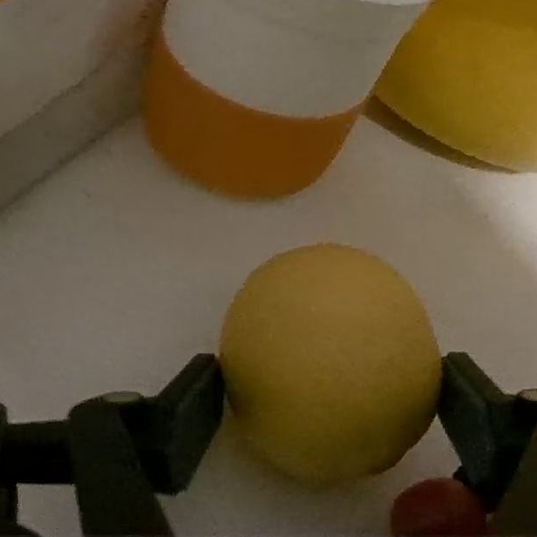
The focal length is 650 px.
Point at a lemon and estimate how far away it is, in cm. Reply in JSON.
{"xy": [330, 353], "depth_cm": 13.0}
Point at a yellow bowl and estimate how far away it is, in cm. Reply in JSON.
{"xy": [499, 70], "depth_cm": 23.3}
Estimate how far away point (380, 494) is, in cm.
16.4
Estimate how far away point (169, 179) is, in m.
0.217
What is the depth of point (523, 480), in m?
0.075
